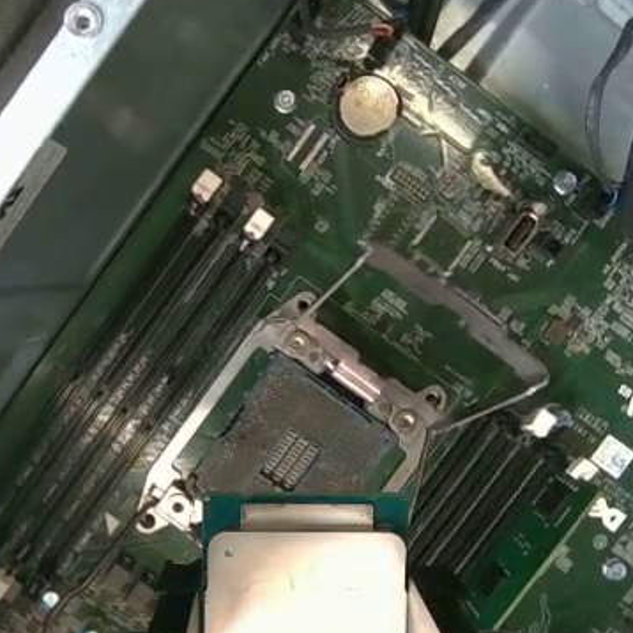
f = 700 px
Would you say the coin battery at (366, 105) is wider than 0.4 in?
yep
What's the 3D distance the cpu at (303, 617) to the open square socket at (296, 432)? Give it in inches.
4.1
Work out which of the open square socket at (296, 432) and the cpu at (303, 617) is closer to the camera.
cpu
